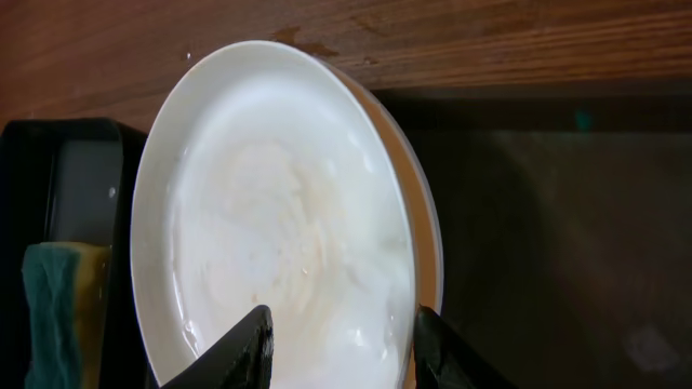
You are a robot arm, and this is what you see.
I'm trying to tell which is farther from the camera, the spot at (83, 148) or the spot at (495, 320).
The spot at (83, 148).
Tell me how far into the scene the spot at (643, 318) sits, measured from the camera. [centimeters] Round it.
12 cm.
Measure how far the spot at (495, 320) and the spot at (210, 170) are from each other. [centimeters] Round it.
16 cm.
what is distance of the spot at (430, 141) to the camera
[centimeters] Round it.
16 cm.
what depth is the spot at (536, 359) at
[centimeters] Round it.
14 cm.
